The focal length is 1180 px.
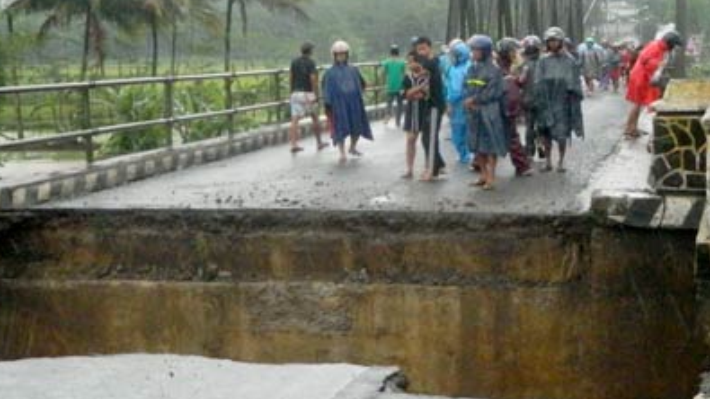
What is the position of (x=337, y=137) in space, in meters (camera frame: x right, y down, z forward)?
(-0.20, -0.71, 13.46)

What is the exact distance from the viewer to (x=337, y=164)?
13361 mm

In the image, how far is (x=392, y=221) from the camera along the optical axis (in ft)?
29.3

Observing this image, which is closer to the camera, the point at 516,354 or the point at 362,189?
the point at 516,354

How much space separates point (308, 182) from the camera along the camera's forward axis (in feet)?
37.7

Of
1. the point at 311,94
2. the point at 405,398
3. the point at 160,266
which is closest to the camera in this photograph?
the point at 405,398

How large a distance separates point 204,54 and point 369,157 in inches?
1375

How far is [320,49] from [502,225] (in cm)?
4449

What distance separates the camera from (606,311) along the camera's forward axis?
8.48m

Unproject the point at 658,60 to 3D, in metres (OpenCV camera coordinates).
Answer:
(3.45, -1.58, 13.28)

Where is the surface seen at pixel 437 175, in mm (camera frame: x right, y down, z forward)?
(826, -242, 11737)

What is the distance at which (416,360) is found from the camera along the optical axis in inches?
347

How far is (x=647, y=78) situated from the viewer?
44.2ft

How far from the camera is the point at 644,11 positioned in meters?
72.4

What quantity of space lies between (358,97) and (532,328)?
5441mm

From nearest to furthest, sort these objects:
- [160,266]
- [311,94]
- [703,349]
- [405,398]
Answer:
[405,398]
[703,349]
[160,266]
[311,94]

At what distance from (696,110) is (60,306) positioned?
5.15 meters

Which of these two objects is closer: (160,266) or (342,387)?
(342,387)

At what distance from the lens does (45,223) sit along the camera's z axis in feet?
32.0

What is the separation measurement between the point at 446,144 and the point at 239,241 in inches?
284

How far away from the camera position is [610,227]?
27.7 ft

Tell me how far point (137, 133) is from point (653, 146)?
38.9 ft
